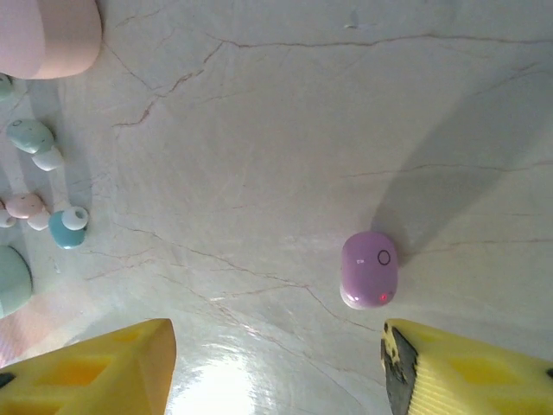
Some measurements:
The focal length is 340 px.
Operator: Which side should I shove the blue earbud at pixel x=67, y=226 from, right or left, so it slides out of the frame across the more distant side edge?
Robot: Left
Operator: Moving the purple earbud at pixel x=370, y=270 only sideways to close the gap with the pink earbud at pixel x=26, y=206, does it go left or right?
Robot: Left
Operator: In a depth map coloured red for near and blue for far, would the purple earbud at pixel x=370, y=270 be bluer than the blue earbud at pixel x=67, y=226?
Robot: No
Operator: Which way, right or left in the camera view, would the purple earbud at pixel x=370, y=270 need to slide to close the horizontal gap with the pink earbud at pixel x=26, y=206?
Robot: Left
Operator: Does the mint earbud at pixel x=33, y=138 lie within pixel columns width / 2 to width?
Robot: No
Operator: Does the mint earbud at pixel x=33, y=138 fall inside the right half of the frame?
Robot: No
